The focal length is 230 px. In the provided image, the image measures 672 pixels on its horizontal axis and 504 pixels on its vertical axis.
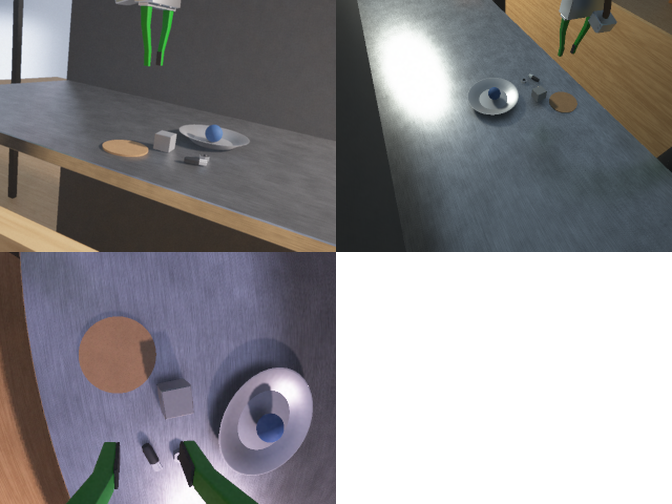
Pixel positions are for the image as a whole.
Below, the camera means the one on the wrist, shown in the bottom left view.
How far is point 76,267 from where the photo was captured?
0.247 m

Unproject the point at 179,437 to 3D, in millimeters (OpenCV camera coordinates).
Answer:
(16, 83, 321)

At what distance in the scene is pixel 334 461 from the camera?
414 millimetres

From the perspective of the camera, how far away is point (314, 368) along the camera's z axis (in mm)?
343

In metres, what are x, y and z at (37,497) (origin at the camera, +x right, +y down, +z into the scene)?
(-0.533, 0.497, 0.774)

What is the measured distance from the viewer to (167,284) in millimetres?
273

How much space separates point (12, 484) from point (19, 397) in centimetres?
35.4

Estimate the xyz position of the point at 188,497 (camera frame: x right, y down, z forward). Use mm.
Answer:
(38, 195, 351)

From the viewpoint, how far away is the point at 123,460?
0.314 m

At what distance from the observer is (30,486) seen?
745 mm

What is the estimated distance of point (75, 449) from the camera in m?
0.297

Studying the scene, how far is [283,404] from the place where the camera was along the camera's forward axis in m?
0.340

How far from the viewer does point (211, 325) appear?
0.295 metres
